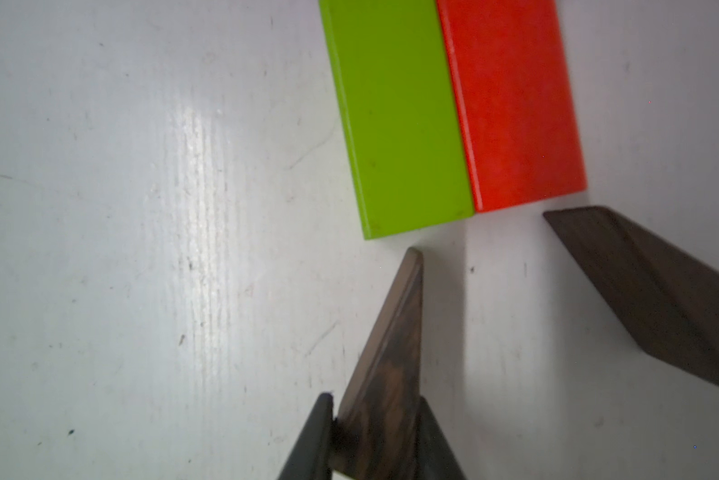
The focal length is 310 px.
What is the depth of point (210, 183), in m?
0.108
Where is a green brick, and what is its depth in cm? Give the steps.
Pixel: (382, 26)
Endpoints: (341, 114), (452, 93)
Span in pixels = sqrt((452 - 341)^2 + (114 - 93)^2) = 113 px
Physical span ≈ 2.9 cm
Depth = focal length * physical span / span in pixels = 310 * 2.9 / 113 = 8.0 cm
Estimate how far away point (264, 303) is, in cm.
10.9
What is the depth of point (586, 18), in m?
0.104
